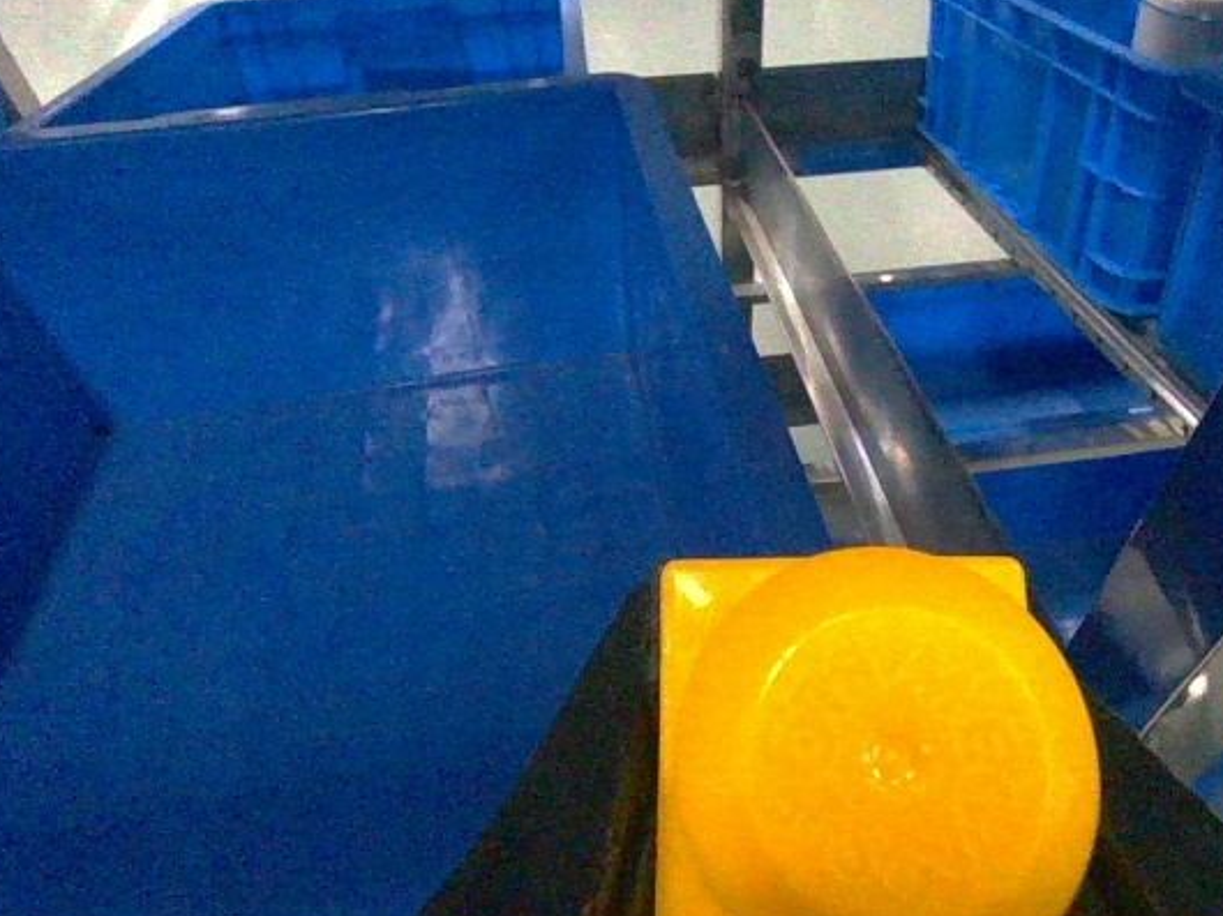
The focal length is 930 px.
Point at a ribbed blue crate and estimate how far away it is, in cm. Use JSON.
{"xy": [234, 54], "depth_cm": 82.4}
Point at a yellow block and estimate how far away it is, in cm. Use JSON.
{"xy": [880, 757], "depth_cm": 6.2}
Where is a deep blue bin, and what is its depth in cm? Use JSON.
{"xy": [404, 372], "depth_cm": 53.6}
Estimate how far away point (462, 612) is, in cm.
42.0
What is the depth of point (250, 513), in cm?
46.7
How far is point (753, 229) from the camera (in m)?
0.851
